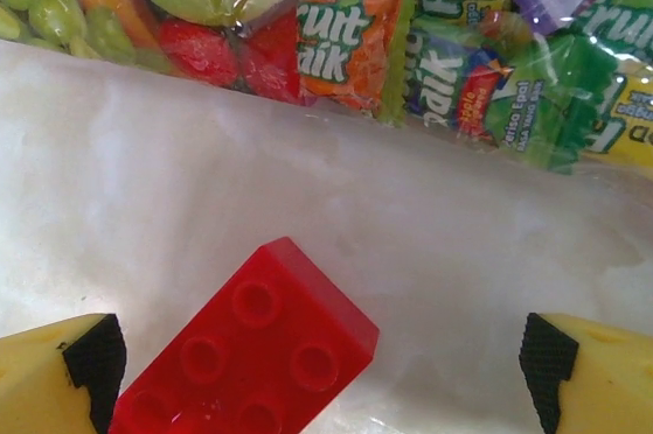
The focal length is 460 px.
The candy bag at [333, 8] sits 6.4 cm from the gripper's fingertips.
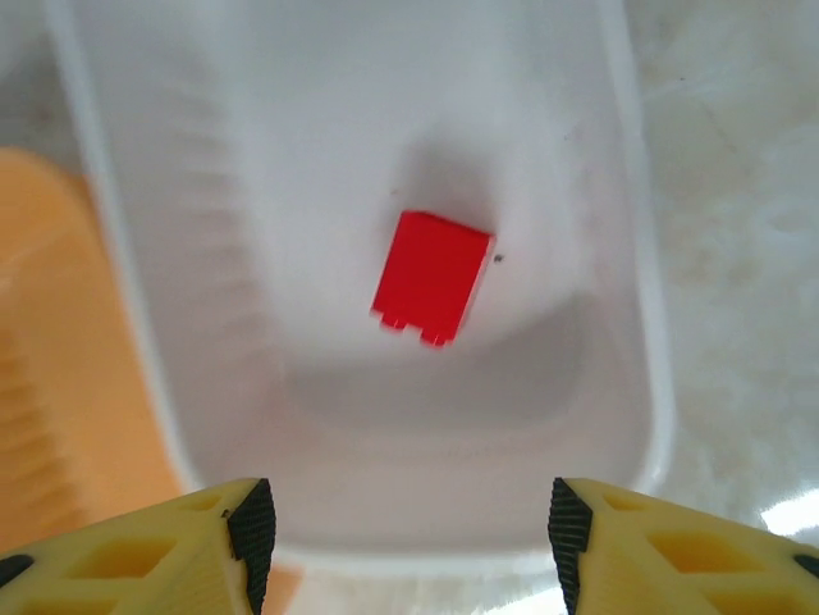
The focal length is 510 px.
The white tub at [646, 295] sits 8.1 cm from the gripper's fingertips.
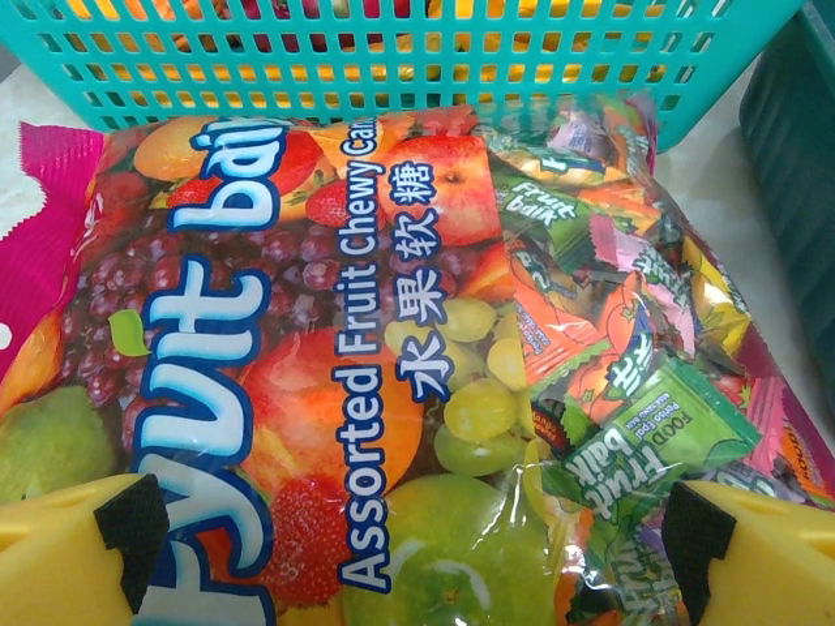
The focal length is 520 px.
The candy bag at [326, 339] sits 4.3 cm from the gripper's fingertips.
